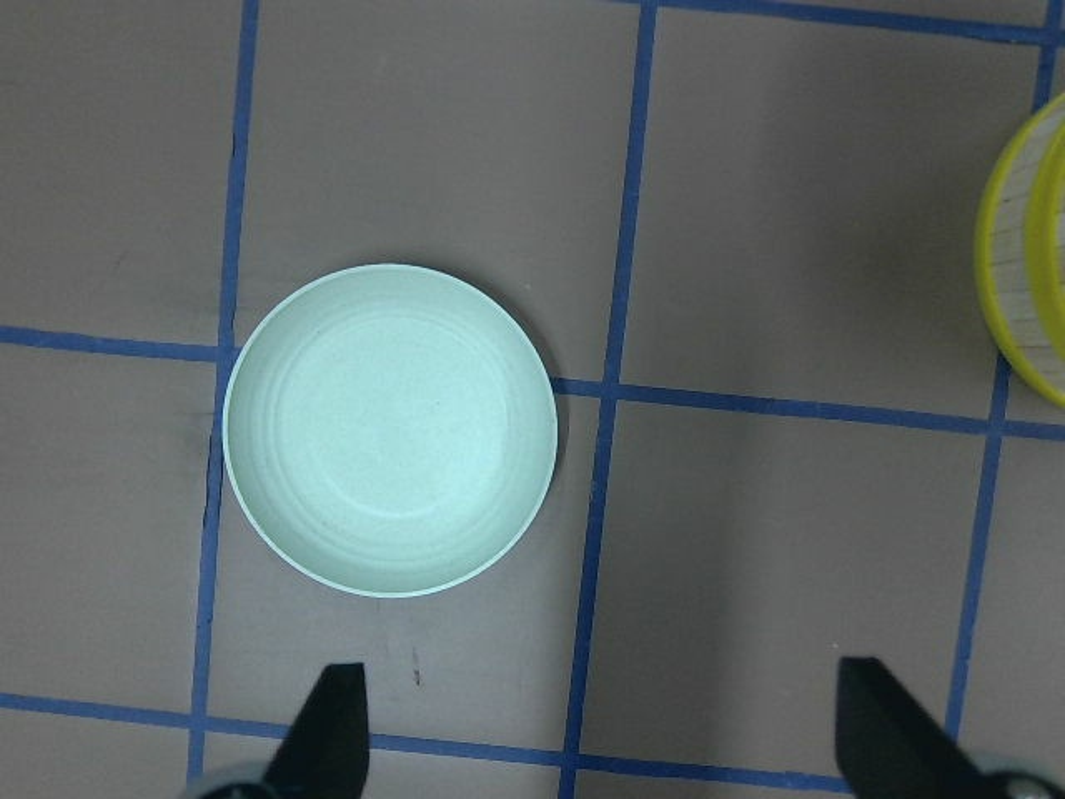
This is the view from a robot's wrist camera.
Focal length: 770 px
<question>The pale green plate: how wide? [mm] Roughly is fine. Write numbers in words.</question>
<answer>Two hundred one millimetres.</answer>
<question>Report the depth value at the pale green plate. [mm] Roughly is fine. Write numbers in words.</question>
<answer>Four hundred eighty-five millimetres.</answer>
